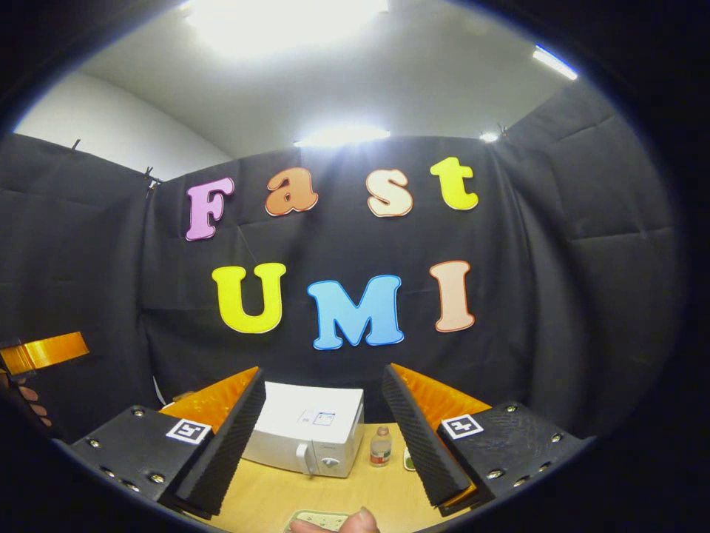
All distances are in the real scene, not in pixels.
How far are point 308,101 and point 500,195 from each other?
2.032 meters

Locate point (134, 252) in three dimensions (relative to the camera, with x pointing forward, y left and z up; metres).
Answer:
(0.740, 1.012, 0.083)

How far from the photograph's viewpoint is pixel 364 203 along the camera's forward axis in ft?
2.863

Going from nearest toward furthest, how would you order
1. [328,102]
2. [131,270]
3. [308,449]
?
[308,449]
[131,270]
[328,102]

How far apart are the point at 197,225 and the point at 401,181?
88.9 cm

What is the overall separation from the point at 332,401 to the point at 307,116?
2.683m

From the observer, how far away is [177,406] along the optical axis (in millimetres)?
68

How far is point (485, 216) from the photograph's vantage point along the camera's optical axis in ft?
2.813

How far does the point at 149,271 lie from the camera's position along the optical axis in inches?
30.52

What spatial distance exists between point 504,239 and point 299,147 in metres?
0.994

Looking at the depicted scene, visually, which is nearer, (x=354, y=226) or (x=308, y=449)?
(x=308, y=449)

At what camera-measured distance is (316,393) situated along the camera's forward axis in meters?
0.598

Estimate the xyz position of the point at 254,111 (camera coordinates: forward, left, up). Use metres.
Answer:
(1.766, 0.952, 1.835)

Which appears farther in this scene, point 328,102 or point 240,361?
point 328,102

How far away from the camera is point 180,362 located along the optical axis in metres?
0.772

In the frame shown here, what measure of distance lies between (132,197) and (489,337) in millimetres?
1792

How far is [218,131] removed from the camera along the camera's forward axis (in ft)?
6.313

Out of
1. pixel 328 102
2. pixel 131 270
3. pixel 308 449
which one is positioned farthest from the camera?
pixel 328 102

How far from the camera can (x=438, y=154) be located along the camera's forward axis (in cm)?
91.6

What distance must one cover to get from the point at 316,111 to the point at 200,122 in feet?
4.223

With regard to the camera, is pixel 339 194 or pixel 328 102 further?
pixel 328 102

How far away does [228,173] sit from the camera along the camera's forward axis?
0.903m

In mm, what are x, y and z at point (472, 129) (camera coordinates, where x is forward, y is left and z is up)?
(2104, -1469, 1813)
